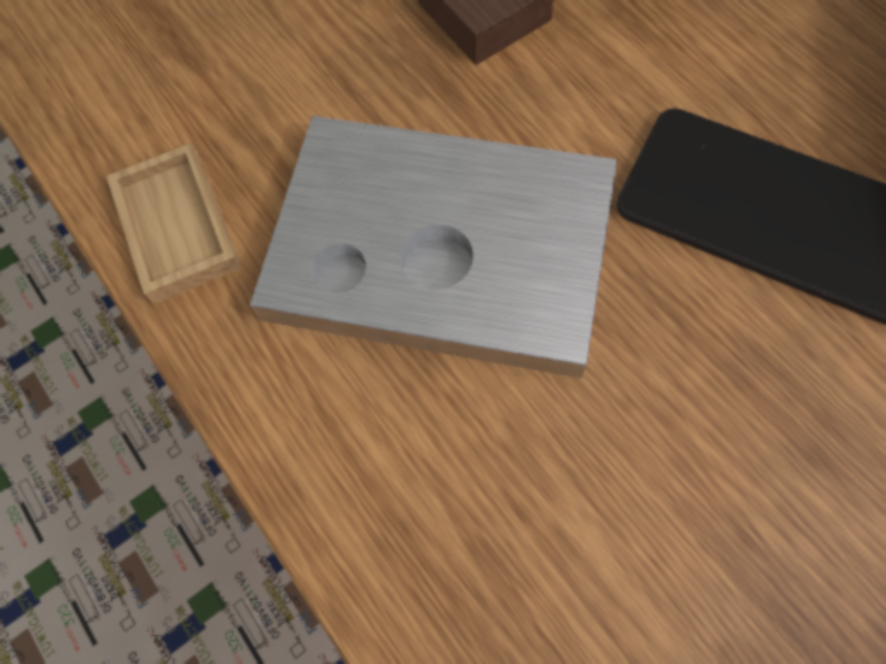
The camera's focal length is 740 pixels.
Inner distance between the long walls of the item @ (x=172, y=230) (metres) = 0.04
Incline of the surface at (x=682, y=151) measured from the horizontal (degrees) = 0
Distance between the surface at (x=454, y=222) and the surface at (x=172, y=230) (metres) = 0.15
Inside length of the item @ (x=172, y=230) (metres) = 0.07
